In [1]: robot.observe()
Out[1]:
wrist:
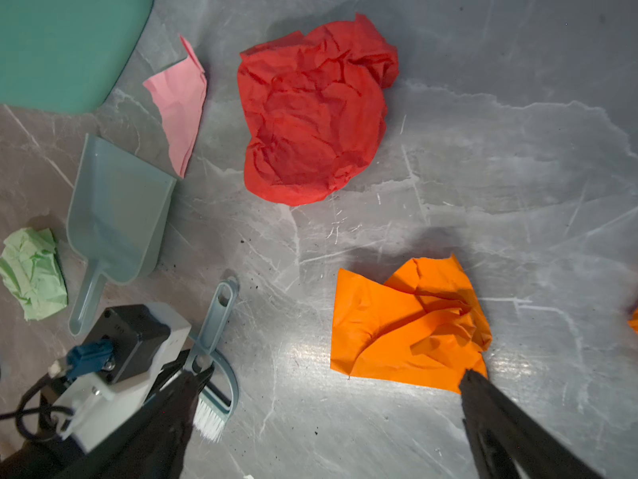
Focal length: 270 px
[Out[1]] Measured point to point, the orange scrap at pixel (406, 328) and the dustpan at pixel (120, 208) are 12.1 inches apart.
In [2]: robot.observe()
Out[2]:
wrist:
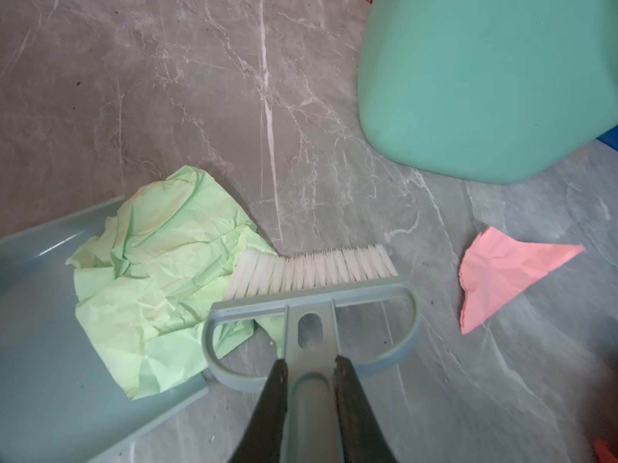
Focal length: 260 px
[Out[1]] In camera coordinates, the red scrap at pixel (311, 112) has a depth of 6.8 inches.
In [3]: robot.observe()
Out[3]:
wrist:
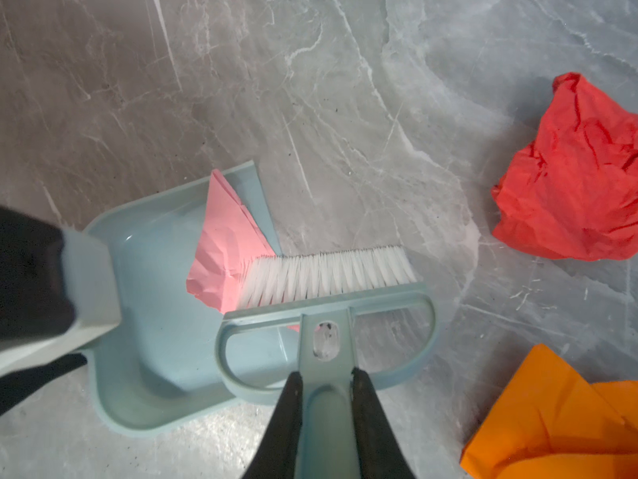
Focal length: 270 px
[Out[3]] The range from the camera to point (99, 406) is 5.7 inches.
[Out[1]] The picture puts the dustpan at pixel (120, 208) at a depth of 11.7 inches.
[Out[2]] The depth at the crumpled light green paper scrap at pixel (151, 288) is 5.8 inches.
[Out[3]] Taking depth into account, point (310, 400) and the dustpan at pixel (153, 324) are 5.6 inches apart.
